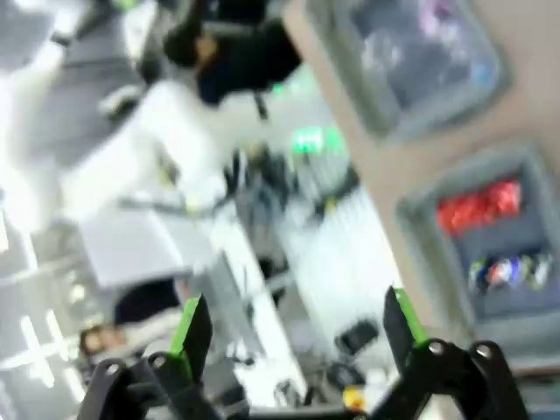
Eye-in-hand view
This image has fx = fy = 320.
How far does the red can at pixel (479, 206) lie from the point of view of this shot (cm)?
34.9

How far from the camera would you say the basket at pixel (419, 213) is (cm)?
45.6

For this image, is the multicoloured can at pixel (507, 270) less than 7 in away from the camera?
no

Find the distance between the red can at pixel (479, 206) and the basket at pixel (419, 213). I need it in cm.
11.4

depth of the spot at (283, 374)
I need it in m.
1.063

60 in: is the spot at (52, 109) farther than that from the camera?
yes

